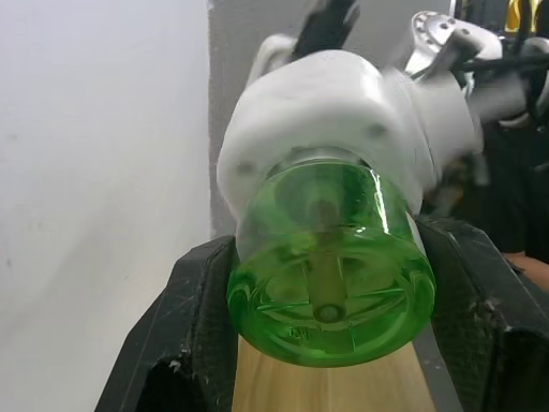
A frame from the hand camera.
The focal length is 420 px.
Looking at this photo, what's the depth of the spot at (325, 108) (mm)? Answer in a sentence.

Along the camera's viewing axis, the spot at (325, 108) is 108 millimeters out.

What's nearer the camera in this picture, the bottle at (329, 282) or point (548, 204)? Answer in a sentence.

Between the bottle at (329, 282) and point (548, 204), the one more in the foreground is the bottle at (329, 282).

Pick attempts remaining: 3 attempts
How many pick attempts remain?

3 attempts remain.

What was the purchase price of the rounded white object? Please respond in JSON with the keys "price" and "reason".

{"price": null, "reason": "The purchase price cannot be determined from the photo."}

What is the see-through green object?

It appears to be a transparent green bottle, seen from its base.

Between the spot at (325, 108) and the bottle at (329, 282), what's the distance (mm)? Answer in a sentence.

The spot at (325, 108) and the bottle at (329, 282) sit about 47 millimeters from each other.

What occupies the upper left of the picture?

It is a plain white surface that resembles a wall.

